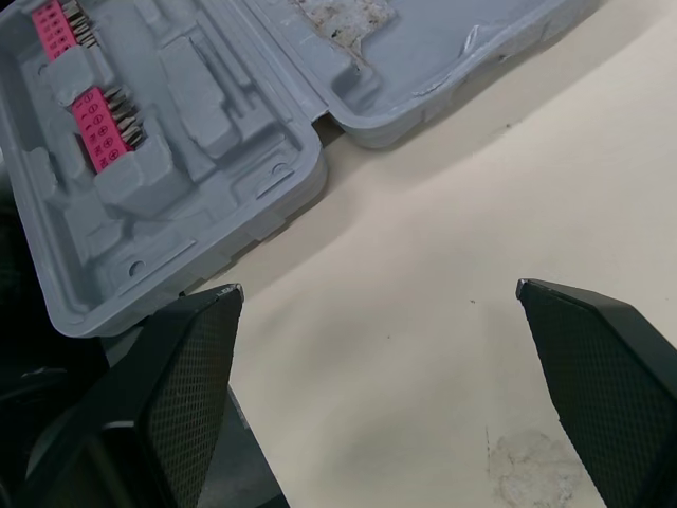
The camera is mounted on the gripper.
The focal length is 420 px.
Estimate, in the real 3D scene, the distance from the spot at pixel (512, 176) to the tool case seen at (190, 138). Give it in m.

0.124

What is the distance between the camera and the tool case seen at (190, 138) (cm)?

16.7

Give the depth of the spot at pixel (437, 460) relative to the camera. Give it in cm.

12.5

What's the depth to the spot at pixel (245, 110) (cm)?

16.7

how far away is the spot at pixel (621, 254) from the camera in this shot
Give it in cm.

12.9

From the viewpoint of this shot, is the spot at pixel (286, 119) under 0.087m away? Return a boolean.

False

